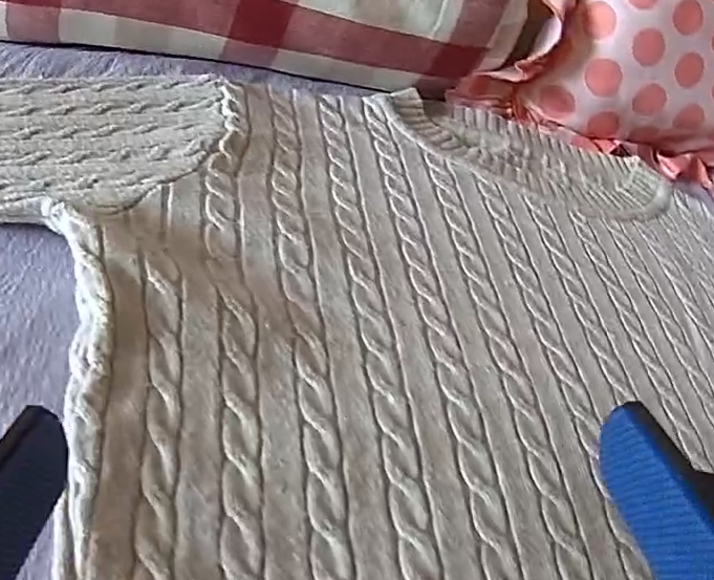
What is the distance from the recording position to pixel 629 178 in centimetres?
43.0

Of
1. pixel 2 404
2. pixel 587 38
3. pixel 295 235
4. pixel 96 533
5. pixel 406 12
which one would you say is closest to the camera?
pixel 96 533

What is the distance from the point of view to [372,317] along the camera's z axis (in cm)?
24.7

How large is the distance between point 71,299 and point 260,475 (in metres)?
0.10

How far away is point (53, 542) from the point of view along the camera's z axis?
0.472 ft

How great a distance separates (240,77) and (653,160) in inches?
13.20

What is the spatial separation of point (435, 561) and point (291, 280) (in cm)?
12.0

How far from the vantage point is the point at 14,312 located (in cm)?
19.9

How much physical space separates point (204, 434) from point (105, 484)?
35 mm

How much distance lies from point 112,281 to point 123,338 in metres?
0.02

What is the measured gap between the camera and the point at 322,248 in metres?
0.27

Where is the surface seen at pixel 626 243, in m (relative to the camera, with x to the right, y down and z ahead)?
(0.159, -0.025, 0.357)

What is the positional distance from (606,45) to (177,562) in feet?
1.36

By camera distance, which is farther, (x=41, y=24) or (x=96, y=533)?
(x=41, y=24)

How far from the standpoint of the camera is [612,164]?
1.448 feet

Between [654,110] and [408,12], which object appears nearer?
[408,12]

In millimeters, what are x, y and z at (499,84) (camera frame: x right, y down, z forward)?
(102, -144, 433)

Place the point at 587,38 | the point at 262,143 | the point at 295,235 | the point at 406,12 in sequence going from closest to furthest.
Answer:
the point at 295,235 → the point at 262,143 → the point at 406,12 → the point at 587,38

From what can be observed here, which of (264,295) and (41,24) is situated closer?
(264,295)

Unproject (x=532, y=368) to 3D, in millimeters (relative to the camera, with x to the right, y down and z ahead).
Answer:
(71, 32, 252)

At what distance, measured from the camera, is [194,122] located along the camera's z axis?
1.016 feet

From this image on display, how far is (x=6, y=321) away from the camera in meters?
0.20

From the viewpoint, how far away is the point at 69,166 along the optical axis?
0.26 metres
